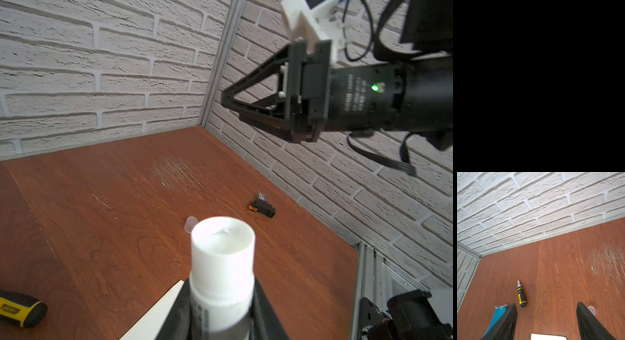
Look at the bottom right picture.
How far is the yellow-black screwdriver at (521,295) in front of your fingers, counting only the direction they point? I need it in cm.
22.5 centimetres
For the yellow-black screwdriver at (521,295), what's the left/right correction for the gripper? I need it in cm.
left: 10.3 centimetres
